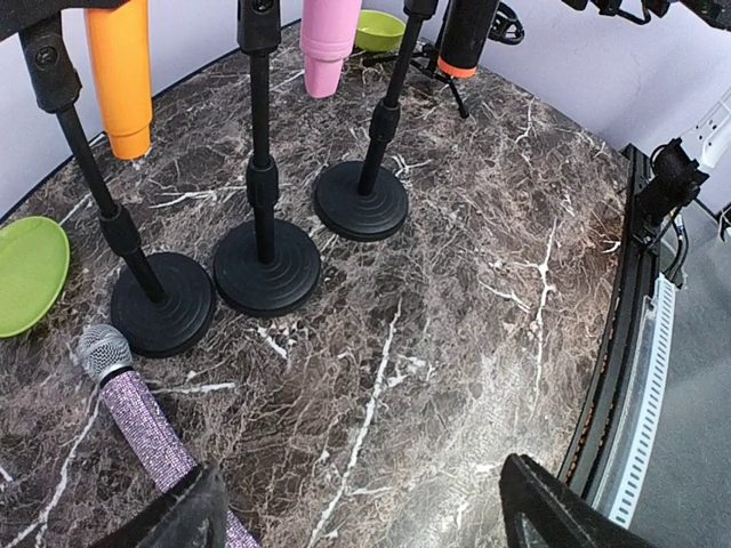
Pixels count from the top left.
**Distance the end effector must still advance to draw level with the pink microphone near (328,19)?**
6.2 inches

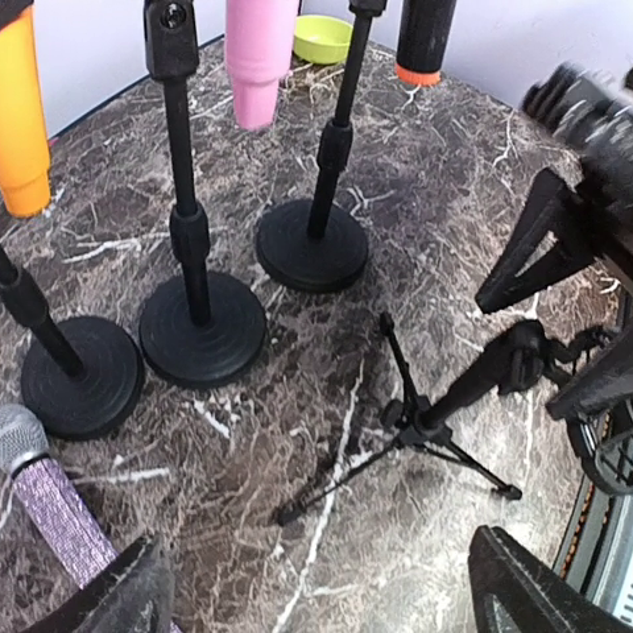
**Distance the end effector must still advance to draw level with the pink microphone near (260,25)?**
5.5 inches

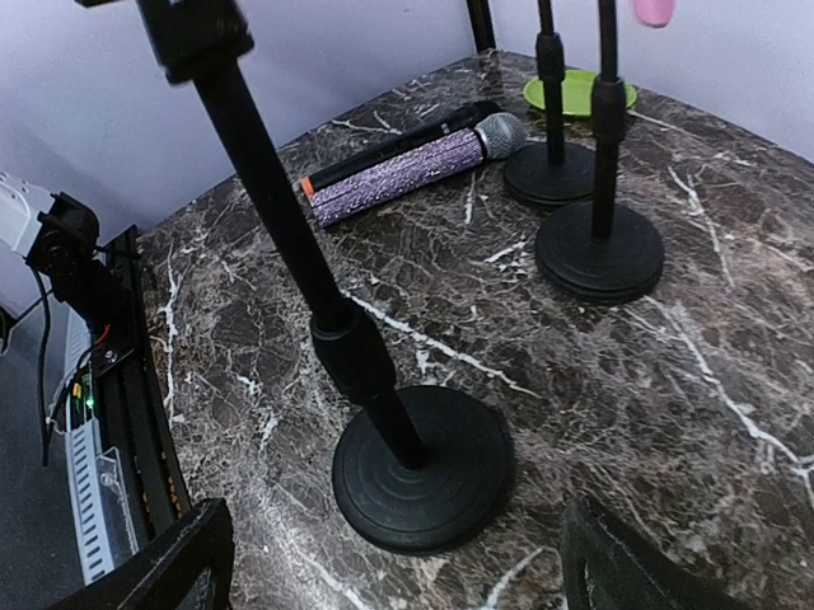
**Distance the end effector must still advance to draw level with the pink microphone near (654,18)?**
5.1 inches

